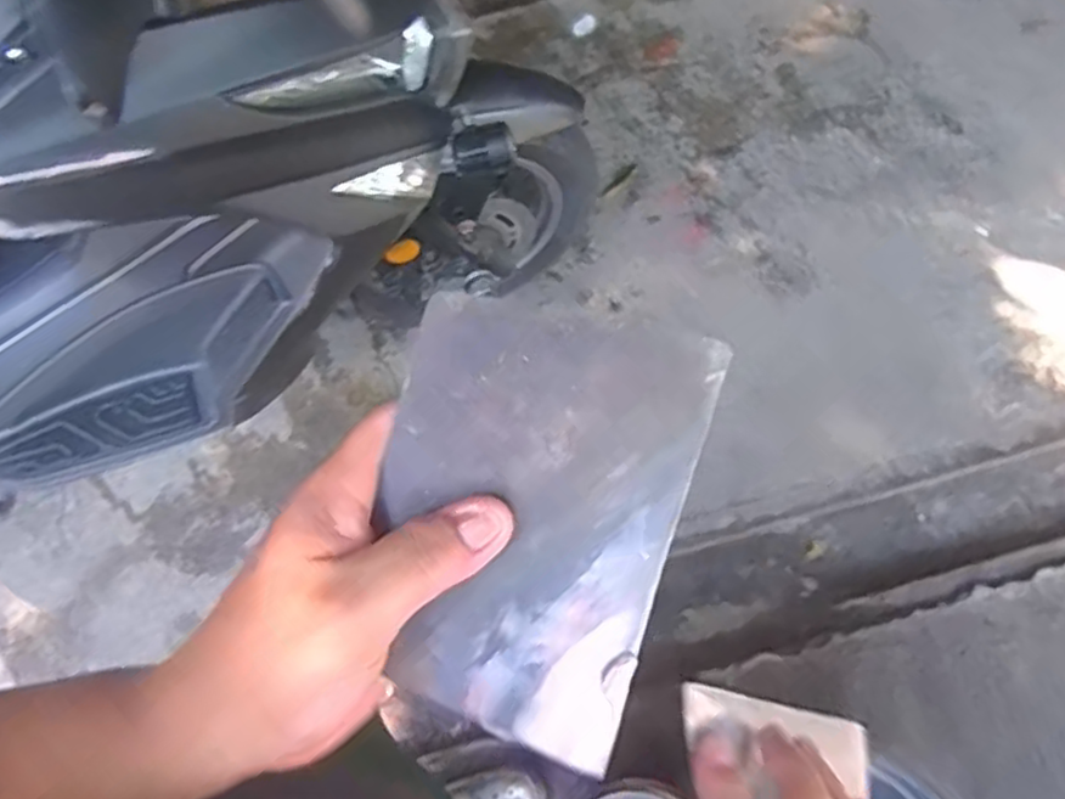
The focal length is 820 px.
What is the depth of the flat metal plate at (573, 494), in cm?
26.8
